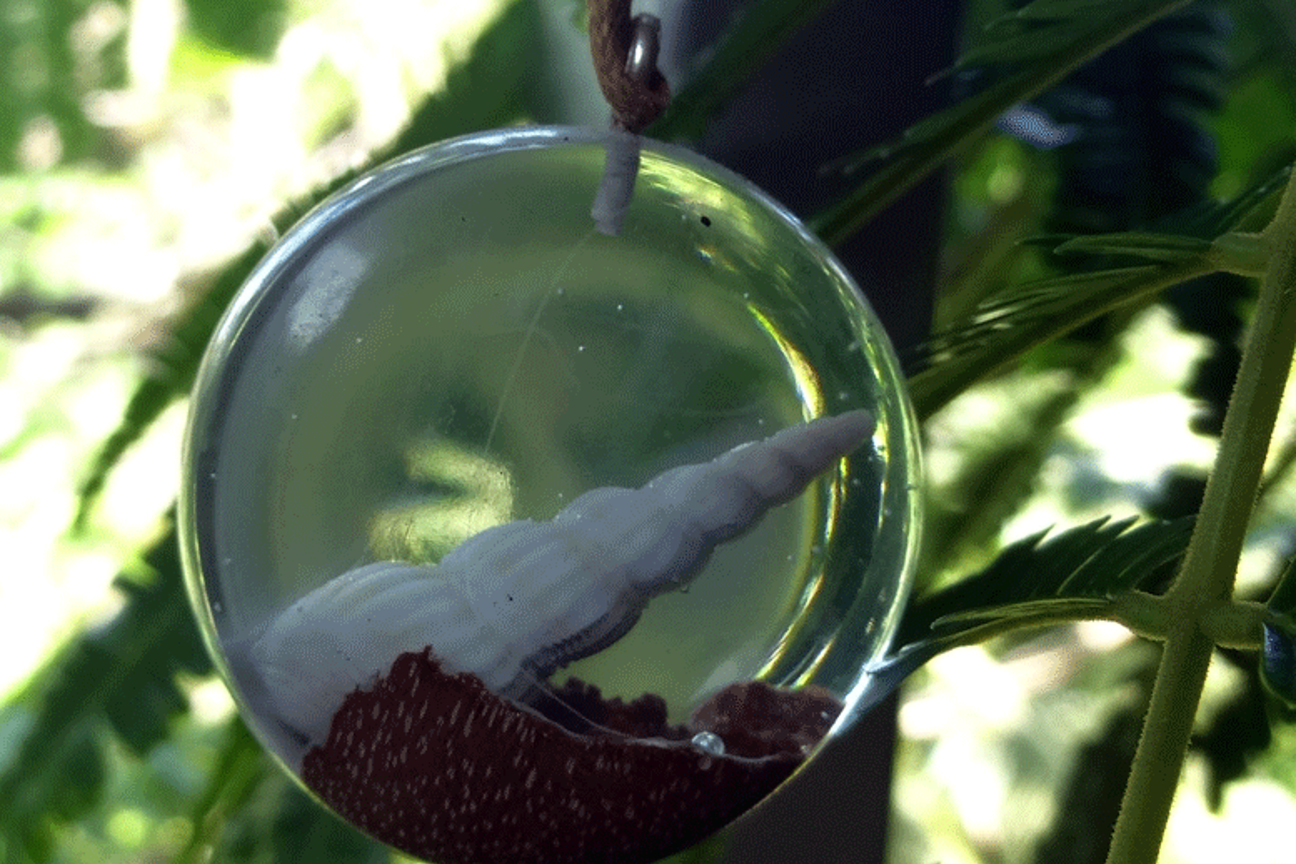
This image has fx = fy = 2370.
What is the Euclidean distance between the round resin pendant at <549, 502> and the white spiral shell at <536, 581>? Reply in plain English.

0.3 cm or so.

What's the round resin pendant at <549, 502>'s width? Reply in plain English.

Probably around 3.0 cm.

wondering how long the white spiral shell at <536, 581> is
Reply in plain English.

Maybe 2.6 cm.

